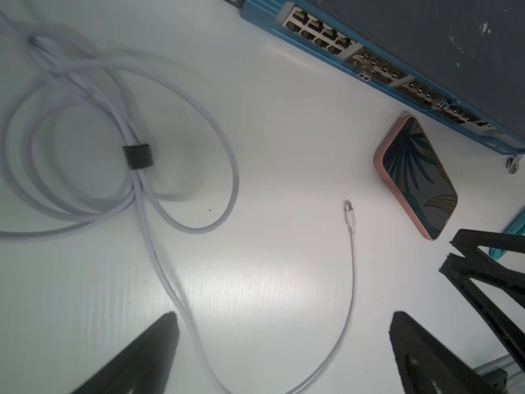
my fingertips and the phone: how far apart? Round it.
about 0.23 meters

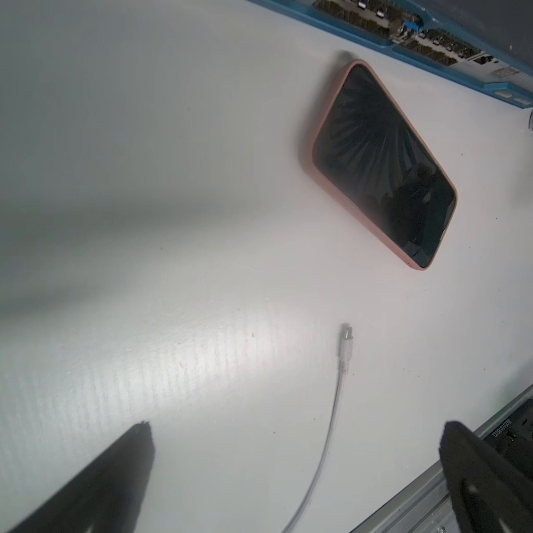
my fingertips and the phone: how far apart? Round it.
about 0.16 meters

